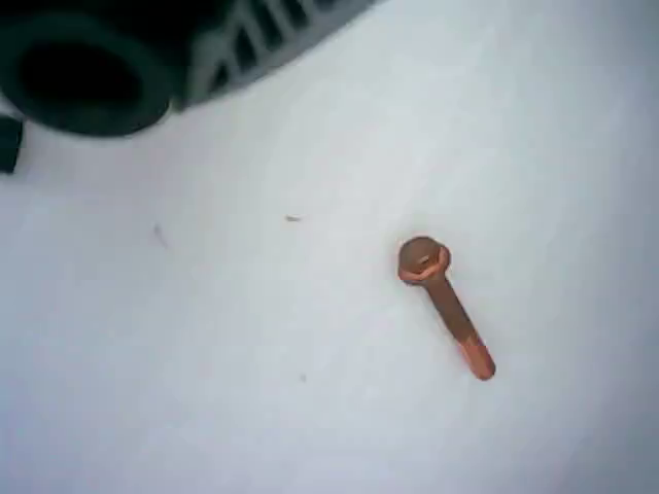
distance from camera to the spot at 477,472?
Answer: 0.269 metres
